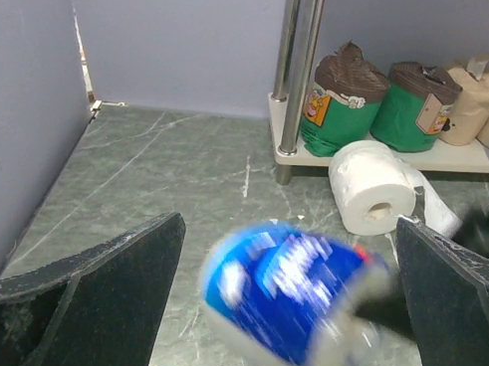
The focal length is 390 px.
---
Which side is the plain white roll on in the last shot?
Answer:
right
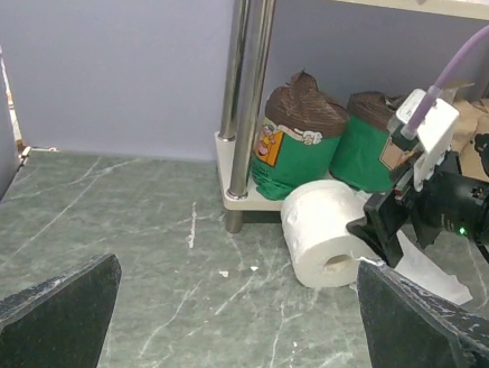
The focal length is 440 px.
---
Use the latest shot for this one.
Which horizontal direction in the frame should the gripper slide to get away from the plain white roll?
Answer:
left
